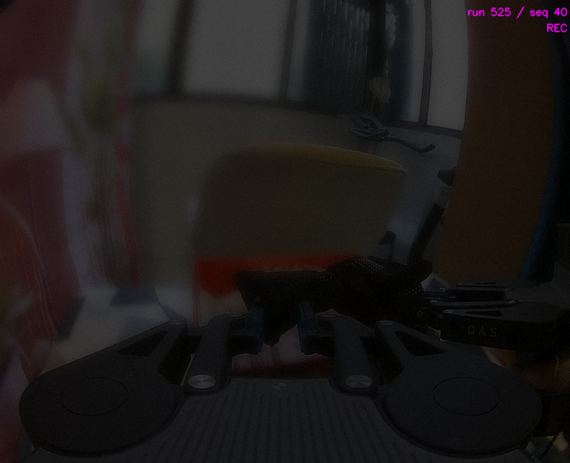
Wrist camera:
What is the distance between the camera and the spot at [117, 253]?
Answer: 67.6 cm.
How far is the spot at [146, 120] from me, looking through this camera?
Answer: 132.0 cm.
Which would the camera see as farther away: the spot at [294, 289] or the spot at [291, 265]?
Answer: The spot at [291, 265].
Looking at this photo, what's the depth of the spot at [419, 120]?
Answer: 150.5 cm.
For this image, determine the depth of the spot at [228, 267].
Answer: 42.9 cm.
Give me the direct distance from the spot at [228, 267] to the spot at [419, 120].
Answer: 172.5 cm.
